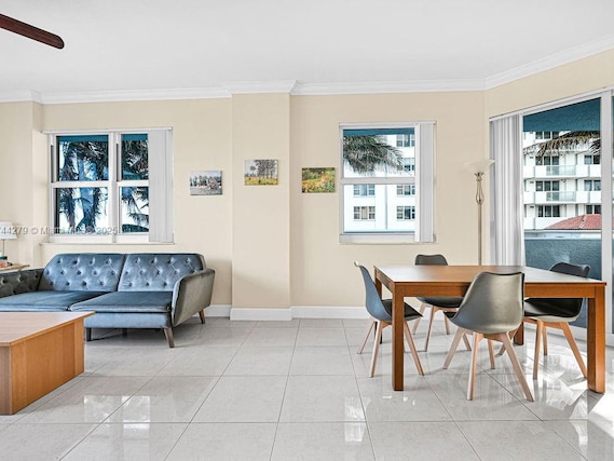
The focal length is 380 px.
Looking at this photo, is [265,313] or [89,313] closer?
[89,313]

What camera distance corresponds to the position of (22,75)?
448 cm

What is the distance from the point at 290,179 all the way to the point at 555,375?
11.0 ft

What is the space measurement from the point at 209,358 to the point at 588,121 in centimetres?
438

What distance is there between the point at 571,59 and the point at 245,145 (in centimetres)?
366

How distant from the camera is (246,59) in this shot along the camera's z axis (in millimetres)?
4044

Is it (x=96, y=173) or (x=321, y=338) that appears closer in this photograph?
(x=321, y=338)

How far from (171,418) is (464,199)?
3.91m

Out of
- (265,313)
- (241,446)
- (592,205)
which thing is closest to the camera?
(241,446)

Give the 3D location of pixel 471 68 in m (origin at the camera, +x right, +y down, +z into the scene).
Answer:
(1.86, -1.84, 4.22)

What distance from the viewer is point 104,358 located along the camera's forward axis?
3367 mm

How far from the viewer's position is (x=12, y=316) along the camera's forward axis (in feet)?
9.95

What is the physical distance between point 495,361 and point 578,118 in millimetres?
2707

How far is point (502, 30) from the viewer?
11.1ft

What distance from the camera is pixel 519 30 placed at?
3389mm

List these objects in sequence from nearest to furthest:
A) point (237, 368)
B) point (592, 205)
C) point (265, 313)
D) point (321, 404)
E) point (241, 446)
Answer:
point (241, 446) → point (321, 404) → point (237, 368) → point (592, 205) → point (265, 313)

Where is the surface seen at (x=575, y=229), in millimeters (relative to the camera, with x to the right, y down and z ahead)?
(2861, -11, 3906)

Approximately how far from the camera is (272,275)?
4669 millimetres

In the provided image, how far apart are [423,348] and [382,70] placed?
3.04m

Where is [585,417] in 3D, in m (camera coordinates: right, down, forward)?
(1.67, 1.12, 2.20)

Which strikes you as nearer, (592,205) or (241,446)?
(241,446)

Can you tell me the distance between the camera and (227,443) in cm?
202

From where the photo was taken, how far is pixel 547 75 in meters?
3.98
